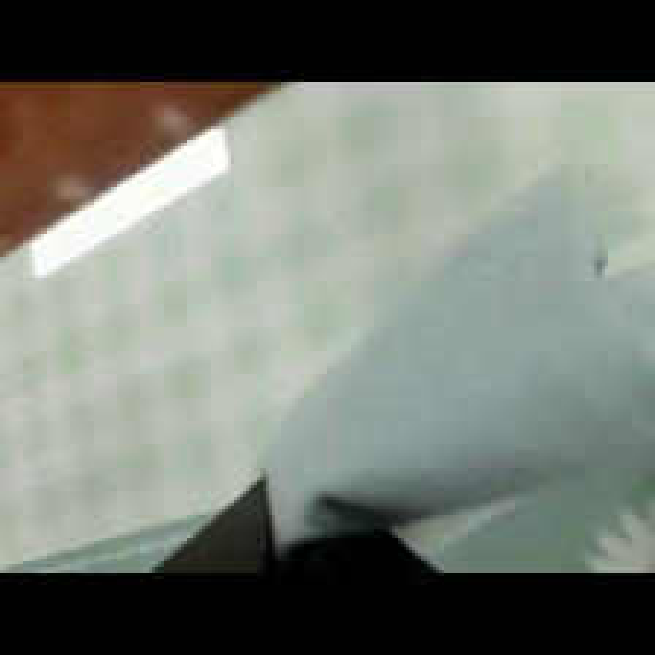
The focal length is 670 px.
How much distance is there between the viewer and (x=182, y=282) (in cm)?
67.5

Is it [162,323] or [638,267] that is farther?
[162,323]

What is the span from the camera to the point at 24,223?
800 mm

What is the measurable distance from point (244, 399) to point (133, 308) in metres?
0.171

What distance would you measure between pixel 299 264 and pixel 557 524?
0.987 ft

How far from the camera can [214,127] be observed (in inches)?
26.23

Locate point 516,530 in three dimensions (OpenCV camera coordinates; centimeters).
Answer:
(17.4, 12.5, 50.4)

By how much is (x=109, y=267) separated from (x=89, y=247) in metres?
0.042

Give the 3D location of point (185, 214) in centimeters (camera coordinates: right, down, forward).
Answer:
(-10.0, -15.1, 68.0)

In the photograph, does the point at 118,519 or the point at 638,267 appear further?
the point at 118,519

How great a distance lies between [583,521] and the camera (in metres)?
0.480

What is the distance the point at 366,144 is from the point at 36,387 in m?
0.469

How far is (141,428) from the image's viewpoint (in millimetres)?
696

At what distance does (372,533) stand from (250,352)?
48.5 cm

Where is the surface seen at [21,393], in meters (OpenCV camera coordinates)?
(-0.312, 0.035, 0.797)

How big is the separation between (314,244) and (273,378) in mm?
127

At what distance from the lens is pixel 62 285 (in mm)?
769

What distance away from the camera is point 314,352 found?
0.595 metres

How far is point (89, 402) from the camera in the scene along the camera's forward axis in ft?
2.417

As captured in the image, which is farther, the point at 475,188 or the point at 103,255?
the point at 103,255

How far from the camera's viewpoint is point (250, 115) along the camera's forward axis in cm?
64.3
